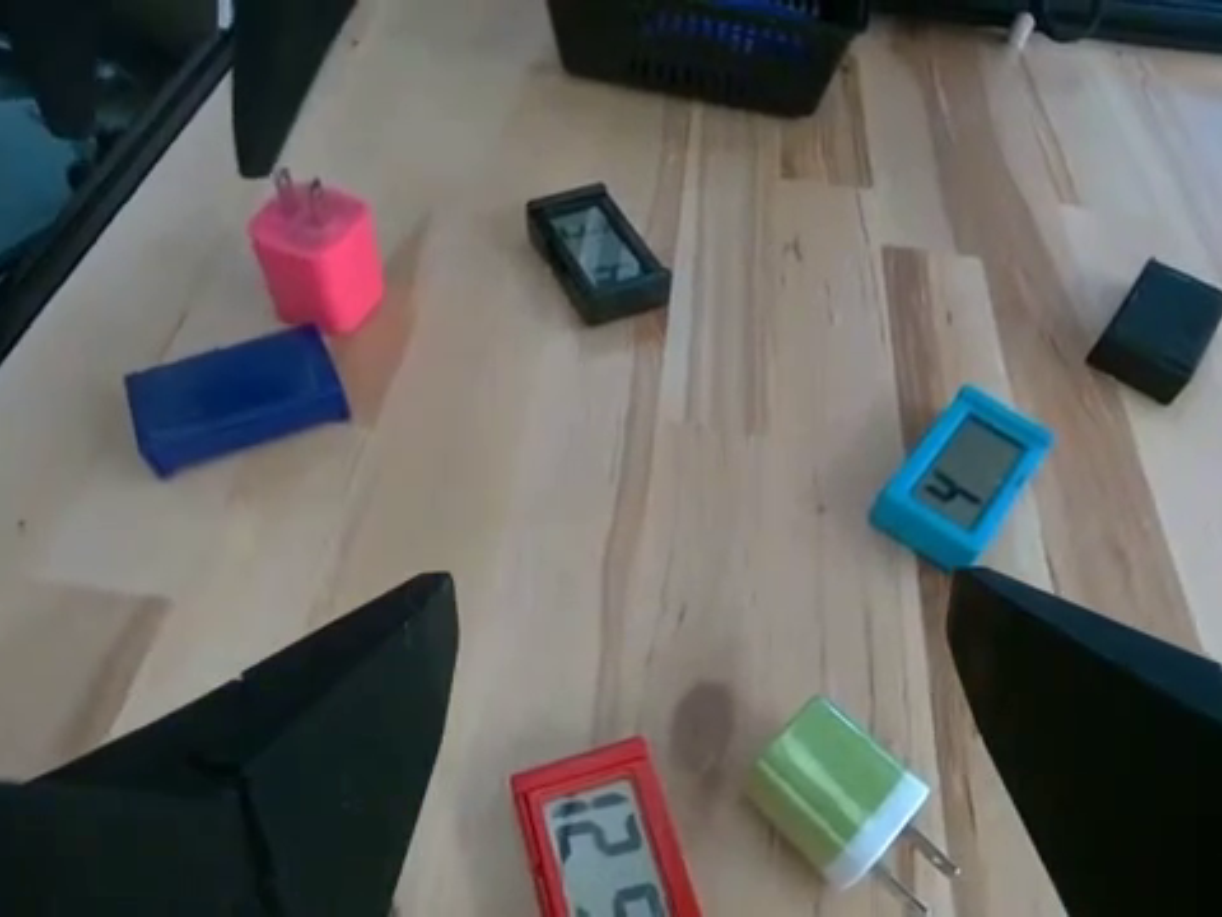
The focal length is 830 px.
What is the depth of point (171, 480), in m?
0.263
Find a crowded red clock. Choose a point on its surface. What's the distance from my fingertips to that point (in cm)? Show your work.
Where the fingertips would meet: pixel (724, 597), depth ≈ 10.9 cm
Crowded red clock: pixel (614, 834), depth ≈ 19.9 cm
Forward = object depth − fingertip depth = 19.9 − 10.9 = 9.0 cm
Right of the fingertips ≈ -1.8 cm
Down from the fingertips ≈ 7.3 cm
Total distance = √(forward² + right² + down²) = √(9.0² + (-1.8)² + 7.3²) = 11.7 cm
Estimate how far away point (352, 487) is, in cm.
26.7
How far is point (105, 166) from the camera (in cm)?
35.2
